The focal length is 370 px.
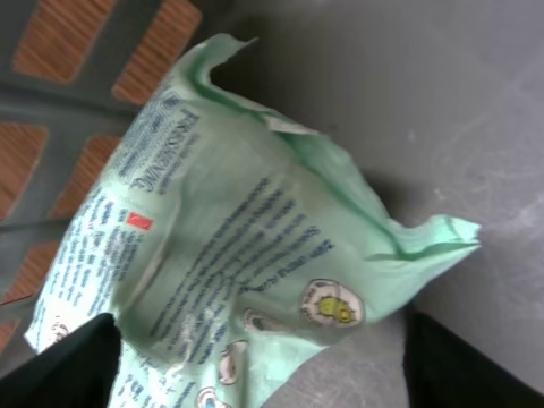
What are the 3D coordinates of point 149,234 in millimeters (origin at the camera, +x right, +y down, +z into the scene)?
(-28, 7, 83)

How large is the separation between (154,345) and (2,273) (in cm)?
4.5

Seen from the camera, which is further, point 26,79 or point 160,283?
point 160,283

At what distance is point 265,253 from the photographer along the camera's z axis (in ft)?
0.262

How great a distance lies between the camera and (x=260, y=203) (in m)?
0.077

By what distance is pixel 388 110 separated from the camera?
0.315 ft

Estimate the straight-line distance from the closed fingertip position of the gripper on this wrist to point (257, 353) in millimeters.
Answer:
10

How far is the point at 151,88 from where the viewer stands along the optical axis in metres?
0.091

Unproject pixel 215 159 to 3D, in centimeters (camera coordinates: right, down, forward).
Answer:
(-1.2, -0.9, 7.6)

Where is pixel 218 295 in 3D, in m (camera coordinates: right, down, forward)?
(-0.012, 0.021, 0.084)

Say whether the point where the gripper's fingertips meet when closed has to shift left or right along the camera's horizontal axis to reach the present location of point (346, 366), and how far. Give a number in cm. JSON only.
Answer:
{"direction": "right", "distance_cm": 2.8}

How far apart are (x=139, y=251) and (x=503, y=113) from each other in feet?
0.300

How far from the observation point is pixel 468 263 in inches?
3.78

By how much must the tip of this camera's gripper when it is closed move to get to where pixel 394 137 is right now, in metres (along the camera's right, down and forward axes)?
(0.038, -0.051, 0.002)

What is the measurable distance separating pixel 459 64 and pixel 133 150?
0.079 meters

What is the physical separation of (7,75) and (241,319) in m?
0.066

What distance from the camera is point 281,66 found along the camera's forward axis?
0.333 feet

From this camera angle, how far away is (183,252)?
83mm

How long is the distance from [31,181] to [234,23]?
0.222 feet

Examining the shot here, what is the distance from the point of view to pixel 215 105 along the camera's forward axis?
0.248 feet

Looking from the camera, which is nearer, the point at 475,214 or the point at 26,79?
the point at 26,79

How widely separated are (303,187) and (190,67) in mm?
36

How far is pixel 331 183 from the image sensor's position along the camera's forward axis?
0.075m
